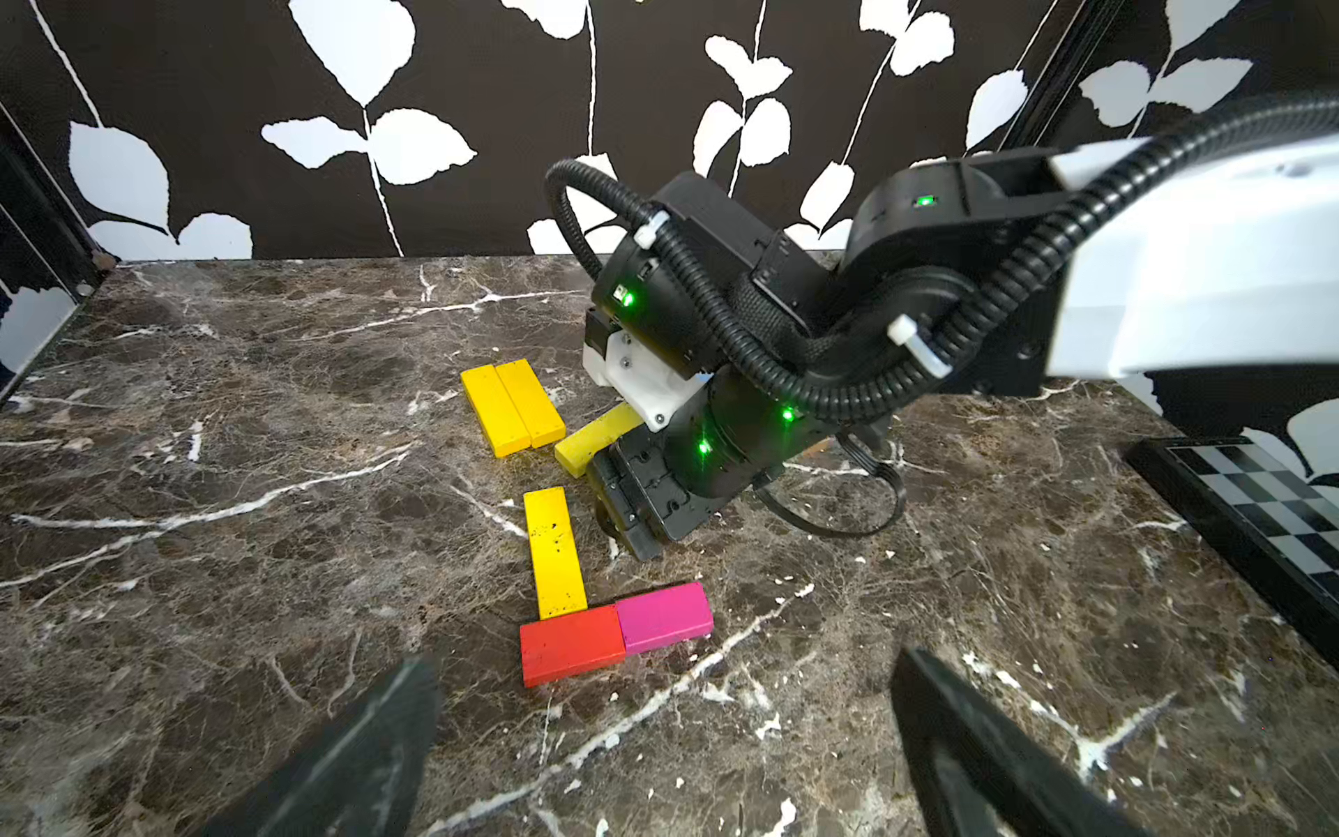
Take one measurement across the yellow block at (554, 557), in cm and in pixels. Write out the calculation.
Real span ≈ 8.7 cm
Endpoints: (542, 489), (564, 614)
Apparent span = √((564 - 542)² + (614 - 489)²) = 127 px
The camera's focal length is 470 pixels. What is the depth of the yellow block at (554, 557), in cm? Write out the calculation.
Depth = focal length · real span / apparent span = 470 · 8.7 / 127 = 32.2 cm
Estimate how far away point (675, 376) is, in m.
0.28
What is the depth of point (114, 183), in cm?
46.0
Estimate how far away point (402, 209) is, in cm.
55.6
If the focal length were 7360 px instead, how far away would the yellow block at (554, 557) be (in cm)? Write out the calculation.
Depth = focal length · real span / apparent span = 7360 · 8.7 / 127 = 504.2 cm
